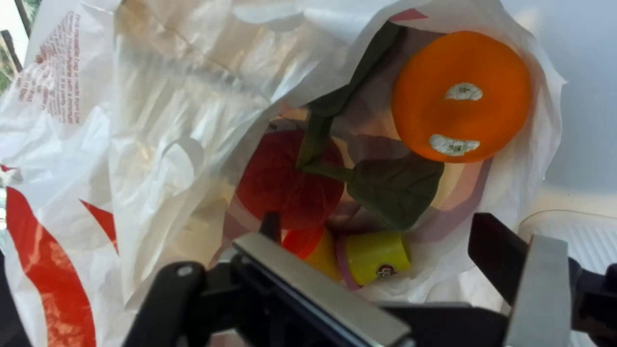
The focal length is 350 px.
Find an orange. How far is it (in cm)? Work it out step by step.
Location: (462, 96)
Endpoints: (414, 55), (507, 142)
Apparent size = √((507 - 414)² + (142 - 55)²) = 127 px
Real size ≈ 7.1 cm
Depth = focal length × real size / apparent size = 350 × 7.1 / 127 = 19.6 cm
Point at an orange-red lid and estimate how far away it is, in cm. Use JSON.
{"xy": [308, 246], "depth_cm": 30.4}
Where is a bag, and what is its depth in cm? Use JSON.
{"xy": [58, 144], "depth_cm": 24.9}
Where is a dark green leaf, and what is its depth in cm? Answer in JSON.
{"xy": [397, 188], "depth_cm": 25.5}
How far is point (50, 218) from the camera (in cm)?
21.6
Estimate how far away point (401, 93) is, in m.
0.200
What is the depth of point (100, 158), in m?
0.221
